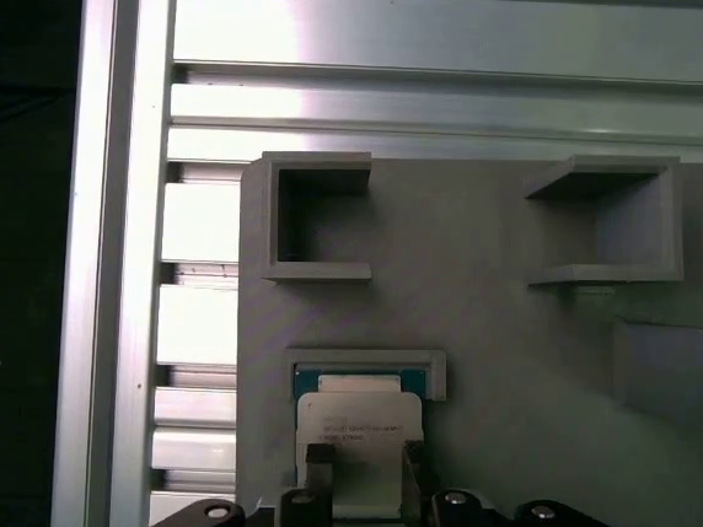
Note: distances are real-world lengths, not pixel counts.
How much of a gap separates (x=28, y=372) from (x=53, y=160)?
0.46 meters

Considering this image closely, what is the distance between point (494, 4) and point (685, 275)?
5.12 inches

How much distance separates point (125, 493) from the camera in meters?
0.18

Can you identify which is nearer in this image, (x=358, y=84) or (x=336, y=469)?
(x=336, y=469)

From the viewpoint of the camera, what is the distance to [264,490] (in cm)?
17.5

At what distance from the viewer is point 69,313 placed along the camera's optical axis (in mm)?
186

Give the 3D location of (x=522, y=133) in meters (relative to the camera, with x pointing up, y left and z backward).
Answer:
(0.052, -0.068, -0.197)

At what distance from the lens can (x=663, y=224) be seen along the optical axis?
153 millimetres

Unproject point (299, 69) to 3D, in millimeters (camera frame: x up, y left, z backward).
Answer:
(78, 21, -196)

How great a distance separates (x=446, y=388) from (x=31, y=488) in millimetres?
1155

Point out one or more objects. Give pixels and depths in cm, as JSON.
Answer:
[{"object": "grey fixture plate", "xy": [502, 355], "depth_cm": 18.4}, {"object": "cpu", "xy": [360, 419], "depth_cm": 16.4}]

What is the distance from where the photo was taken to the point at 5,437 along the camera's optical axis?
3.257 ft

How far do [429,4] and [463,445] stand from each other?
173 mm

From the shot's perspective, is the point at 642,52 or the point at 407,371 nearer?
the point at 407,371

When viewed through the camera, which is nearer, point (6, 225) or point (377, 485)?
point (377, 485)

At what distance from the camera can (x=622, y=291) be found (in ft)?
0.61

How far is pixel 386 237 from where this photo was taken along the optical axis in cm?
18.6

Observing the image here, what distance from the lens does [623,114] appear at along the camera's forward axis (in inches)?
7.81
